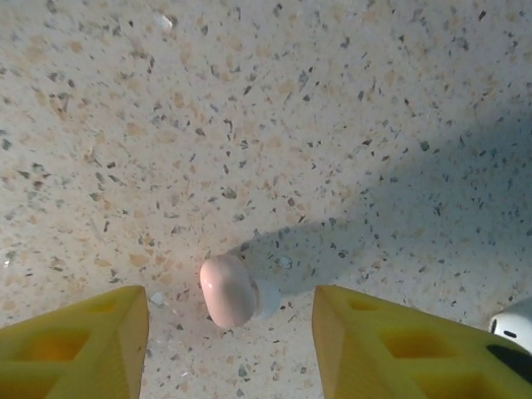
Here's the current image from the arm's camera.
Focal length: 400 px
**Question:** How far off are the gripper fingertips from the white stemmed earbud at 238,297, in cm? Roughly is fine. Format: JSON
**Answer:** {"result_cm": 2}

